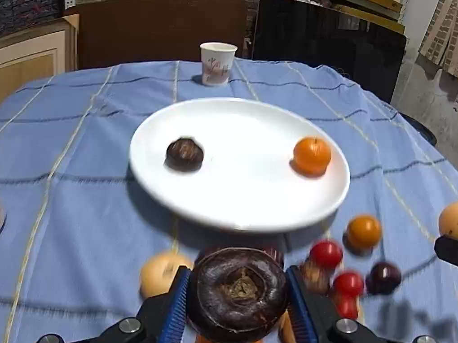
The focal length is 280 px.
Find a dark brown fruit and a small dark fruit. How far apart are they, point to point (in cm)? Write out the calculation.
Dark brown fruit: pixel (239, 296), depth ≈ 10.3 cm
Small dark fruit: pixel (185, 154), depth ≈ 29.7 cm
Difference in the image plane ≈ 10.9 cm
Depth difference = 29.7 − 10.3 = 19.4 cm
Straight-line distance = √(difference in the image plane² + depth difference²) = √(10.9² + 19.4²) = 22.3 cm
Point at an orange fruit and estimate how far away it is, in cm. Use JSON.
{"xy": [312, 155], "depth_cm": 31.4}
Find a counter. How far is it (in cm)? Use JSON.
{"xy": [62, 260], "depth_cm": 21.2}
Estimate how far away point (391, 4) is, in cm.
113.2
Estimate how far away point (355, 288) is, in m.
0.21
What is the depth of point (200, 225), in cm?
26.6
